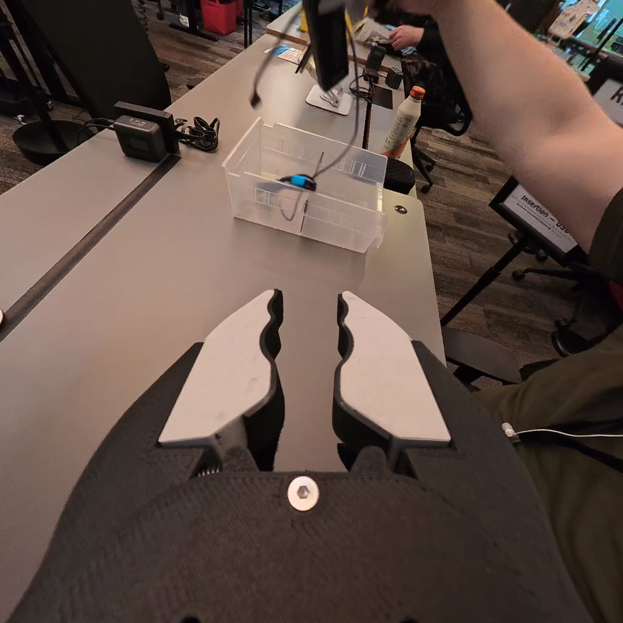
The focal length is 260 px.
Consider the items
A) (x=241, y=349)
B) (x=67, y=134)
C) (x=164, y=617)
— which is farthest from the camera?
(x=67, y=134)

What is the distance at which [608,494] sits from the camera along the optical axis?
273mm

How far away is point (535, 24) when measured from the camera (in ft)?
5.388

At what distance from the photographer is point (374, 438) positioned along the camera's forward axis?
65mm

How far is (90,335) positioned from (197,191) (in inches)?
13.24

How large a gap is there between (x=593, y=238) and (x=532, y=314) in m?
1.670

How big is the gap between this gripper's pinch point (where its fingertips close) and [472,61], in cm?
42.5

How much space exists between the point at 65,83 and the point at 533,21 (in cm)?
323.1

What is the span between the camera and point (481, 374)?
1.859ft

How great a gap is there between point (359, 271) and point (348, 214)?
0.104 m

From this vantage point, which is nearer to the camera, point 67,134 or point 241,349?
point 241,349

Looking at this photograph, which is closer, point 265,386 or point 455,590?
point 455,590

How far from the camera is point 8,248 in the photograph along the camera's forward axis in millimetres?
370

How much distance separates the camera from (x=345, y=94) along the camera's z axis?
1095 millimetres

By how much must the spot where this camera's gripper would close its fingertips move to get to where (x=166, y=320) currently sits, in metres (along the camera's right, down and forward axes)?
(-0.199, 0.021, 0.217)

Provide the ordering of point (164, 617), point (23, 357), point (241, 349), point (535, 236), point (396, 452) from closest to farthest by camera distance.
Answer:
point (164, 617), point (396, 452), point (241, 349), point (23, 357), point (535, 236)

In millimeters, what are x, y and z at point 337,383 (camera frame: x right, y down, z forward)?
(8, 21, 78)

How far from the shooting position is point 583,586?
0.259 metres

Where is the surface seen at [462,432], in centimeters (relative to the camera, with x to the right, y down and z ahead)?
(3.7, 3.0, 6.4)

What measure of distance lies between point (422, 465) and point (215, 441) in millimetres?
48

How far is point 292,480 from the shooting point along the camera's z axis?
2.04 inches

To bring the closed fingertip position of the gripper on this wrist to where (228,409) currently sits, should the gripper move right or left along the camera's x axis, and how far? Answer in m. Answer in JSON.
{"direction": "left", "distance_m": 0.022}

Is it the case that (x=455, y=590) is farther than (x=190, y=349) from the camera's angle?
No

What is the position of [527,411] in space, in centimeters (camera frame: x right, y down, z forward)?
(30.8, 14.3, 37.3)

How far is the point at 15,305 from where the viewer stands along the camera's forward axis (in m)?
0.330

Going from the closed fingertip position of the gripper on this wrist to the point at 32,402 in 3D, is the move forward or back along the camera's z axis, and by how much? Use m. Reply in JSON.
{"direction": "forward", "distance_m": 0.134}

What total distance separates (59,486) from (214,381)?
0.304 meters
